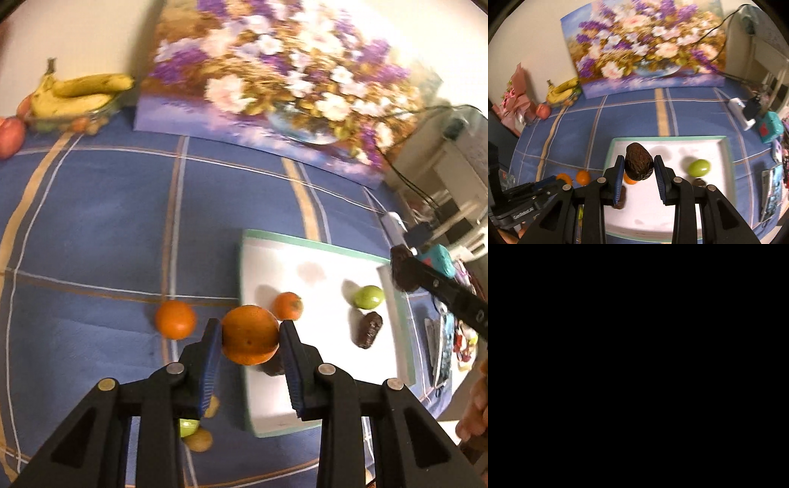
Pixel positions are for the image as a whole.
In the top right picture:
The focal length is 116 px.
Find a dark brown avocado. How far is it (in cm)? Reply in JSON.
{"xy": [638, 163], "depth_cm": 11.4}
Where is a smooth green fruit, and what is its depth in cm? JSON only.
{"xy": [698, 168], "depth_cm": 19.5}
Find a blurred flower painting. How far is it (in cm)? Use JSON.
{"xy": [644, 48], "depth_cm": 30.5}
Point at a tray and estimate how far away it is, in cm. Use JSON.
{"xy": [676, 140], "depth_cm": 25.6}
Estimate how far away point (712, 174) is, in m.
0.207
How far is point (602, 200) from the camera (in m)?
0.062
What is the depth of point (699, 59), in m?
0.301
